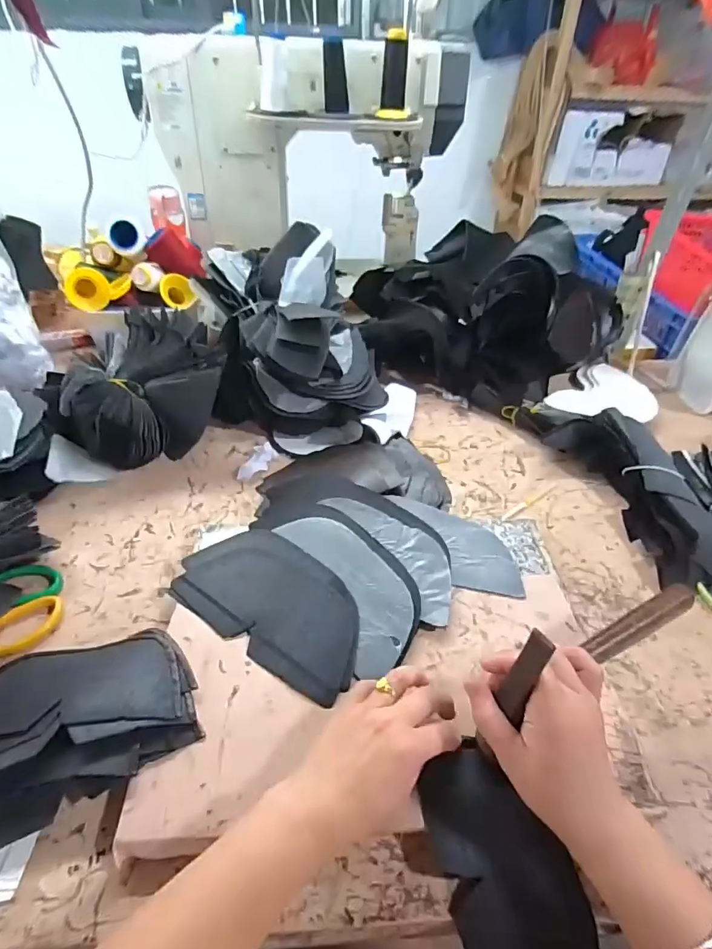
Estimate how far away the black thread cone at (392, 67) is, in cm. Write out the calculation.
Endpoints: (395, 27), (390, 118)
Actual span ≈ 15.8 cm
Span in pixels = sqrt((395 - 390)^2 + (118 - 27)^2) = 91 px
Focal length ≈ 480 px
Depth = focal length * actual span / span in pixels = 480 * 15.8 / 91 = 83.3 cm
